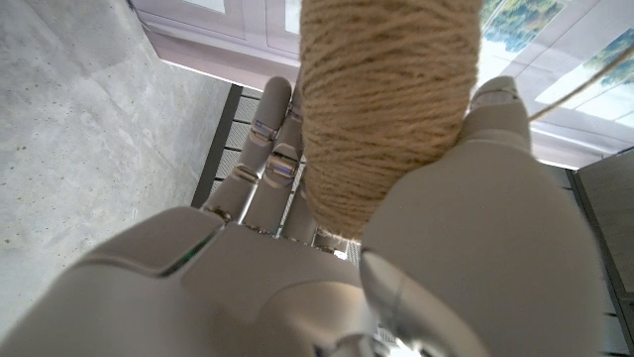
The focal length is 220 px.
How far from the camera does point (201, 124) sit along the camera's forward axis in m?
1.19

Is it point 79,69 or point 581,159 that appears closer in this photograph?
point 79,69

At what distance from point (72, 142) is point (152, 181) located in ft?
1.09

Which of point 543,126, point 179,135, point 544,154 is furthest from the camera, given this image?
point 179,135

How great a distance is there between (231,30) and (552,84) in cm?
85.9

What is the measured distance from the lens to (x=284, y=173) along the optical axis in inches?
4.20

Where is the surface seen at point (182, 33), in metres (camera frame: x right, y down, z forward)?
(-0.385, -0.393, 0.613)

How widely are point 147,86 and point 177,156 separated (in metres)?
0.33

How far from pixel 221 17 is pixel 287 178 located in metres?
0.64

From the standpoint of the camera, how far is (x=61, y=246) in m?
0.57

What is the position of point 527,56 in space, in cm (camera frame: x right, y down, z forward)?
(49.6, -28.9, 52.9)

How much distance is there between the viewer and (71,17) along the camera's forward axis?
1.653ft

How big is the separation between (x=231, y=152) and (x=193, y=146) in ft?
0.80

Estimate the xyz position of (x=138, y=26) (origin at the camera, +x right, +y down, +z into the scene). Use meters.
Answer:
(-0.567, -0.458, 0.683)

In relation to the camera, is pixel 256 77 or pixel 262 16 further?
pixel 256 77

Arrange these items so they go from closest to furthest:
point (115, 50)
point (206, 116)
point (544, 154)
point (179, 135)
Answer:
point (115, 50)
point (544, 154)
point (179, 135)
point (206, 116)

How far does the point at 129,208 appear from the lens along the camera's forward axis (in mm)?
774

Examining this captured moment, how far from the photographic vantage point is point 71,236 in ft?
1.93

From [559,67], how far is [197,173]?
1475 mm

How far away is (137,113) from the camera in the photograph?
28.99 inches

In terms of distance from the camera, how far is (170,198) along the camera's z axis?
1.02 meters

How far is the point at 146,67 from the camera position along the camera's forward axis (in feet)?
2.44

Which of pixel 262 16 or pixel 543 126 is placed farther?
pixel 543 126
